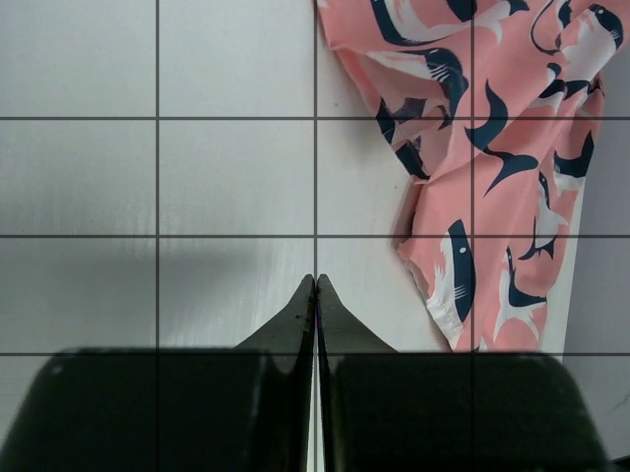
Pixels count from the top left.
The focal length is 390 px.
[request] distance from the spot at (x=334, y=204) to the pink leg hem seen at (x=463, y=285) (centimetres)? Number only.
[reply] 14.3
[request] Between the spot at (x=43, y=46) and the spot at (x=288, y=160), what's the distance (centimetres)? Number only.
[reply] 8.9
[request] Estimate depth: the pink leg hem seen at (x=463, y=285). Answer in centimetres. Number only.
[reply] 27.7
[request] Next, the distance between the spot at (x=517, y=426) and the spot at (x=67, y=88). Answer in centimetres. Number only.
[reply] 12.5
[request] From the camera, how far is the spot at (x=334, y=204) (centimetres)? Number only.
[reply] 18.7
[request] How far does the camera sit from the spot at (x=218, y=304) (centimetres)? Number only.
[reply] 14.4
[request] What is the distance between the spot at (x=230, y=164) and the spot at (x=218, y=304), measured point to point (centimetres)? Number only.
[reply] 5.3
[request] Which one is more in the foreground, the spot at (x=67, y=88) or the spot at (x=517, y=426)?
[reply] spot at (x=517, y=426)
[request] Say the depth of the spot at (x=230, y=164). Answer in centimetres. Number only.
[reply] 14.3
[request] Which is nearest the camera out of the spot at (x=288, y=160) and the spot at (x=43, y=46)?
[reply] spot at (x=43, y=46)
